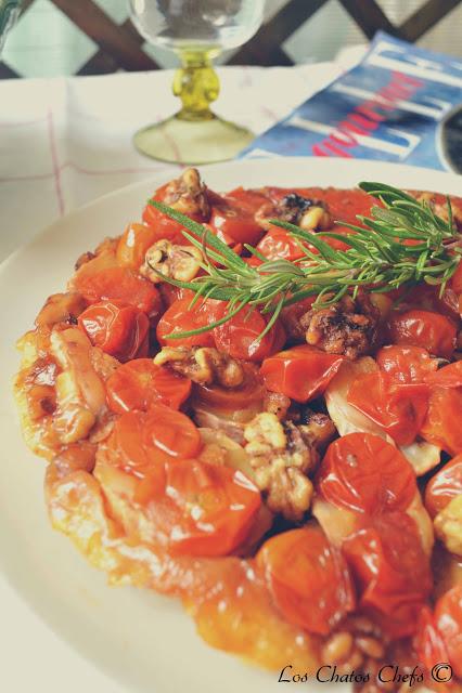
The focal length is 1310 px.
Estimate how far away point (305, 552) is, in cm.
39.1
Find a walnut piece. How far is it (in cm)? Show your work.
Pixel: (281, 463)
Edges: (264, 412), (299, 520)
Size in the image = √((299 − 264)² + (520 − 412)²) = 114 px
Real size ≈ 3.6 cm
Distance = focal length × real size / size in the image = 1310 × 3.6 / 114 = 41.4 cm
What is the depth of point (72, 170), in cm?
61.0
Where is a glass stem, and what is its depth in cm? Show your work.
Pixel: (196, 85)
Edges: (195, 119), (196, 49)
Size in the image = √((196 − 195)² + (119 − 49)²) = 70 px
Real size ≈ 3.4 cm
Distance = focal length × real size / size in the image = 1310 × 3.4 / 70 = 63.6 cm
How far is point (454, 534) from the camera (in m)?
0.399
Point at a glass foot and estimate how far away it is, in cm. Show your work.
Pixel: (192, 140)
Edges: (133, 142), (253, 139)
Size in the image = √((253 − 133)² + (142 − 139)²) = 120 px
Real size ≈ 5.8 cm
Distance = focal length × real size / size in the image = 1310 × 5.8 / 120 = 63.3 cm
